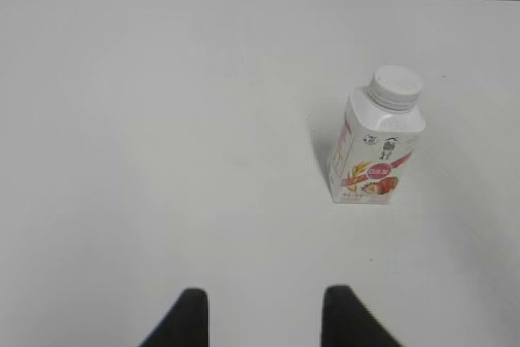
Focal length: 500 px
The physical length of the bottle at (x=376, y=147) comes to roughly 0.106 metres.
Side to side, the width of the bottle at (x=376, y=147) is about 0.053 metres.
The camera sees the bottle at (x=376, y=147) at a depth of 0.347 metres.
